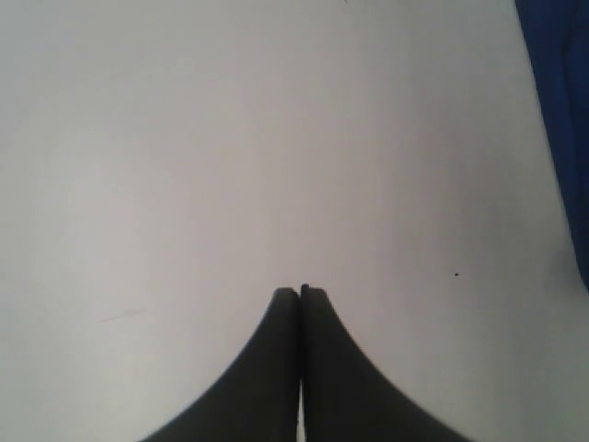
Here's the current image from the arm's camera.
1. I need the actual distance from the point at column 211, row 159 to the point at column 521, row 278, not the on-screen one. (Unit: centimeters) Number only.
20.7
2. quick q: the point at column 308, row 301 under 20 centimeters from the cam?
Yes
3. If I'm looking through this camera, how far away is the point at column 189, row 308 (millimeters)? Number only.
270
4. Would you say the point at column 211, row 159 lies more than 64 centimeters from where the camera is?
No
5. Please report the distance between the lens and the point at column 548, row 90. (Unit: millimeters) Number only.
290
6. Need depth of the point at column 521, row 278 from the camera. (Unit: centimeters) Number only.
28.7
